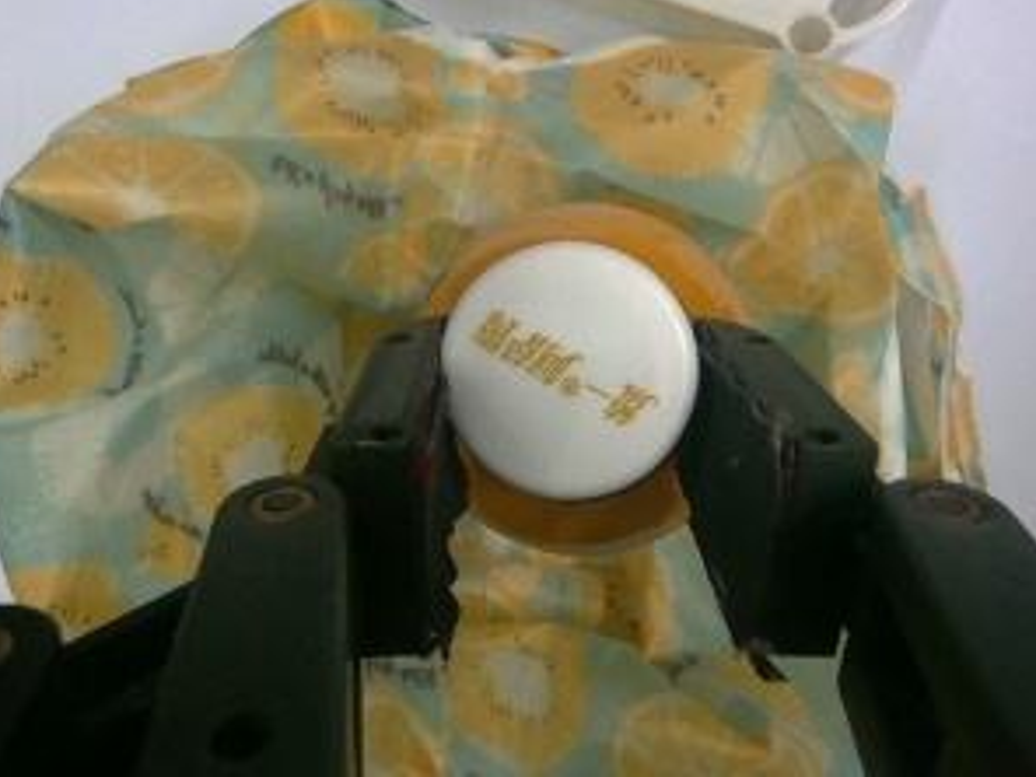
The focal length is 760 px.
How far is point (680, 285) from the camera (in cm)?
11.6
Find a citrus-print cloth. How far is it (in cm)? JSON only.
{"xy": [239, 215], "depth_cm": 18.6}
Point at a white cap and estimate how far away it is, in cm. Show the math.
Pixel: (568, 344)
Edges: (548, 247), (594, 495)
Apparent size = √((594 − 548)² + (495 − 247)²) = 252 px
Real size ≈ 3.1 cm
Depth = focal length × real size ÷ apparent size = 760 × 3.1 ÷ 252 = 9.3 cm
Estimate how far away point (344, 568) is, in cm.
6.4
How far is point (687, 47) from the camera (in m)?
0.192
